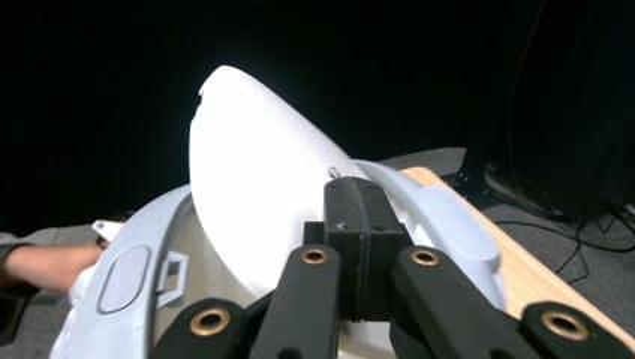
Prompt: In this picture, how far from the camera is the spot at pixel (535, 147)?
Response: 143.1 cm

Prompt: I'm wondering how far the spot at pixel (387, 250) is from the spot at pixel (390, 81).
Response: 122.2 cm

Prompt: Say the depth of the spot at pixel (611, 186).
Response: 133.1 cm

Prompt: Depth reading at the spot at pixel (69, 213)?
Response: 103.0 cm

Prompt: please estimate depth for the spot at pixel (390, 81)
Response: 121.3 cm

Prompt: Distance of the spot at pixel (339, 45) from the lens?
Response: 105.4 cm

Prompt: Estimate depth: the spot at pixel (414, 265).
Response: 6.9 cm

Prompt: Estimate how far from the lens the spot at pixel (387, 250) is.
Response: 8.0 cm

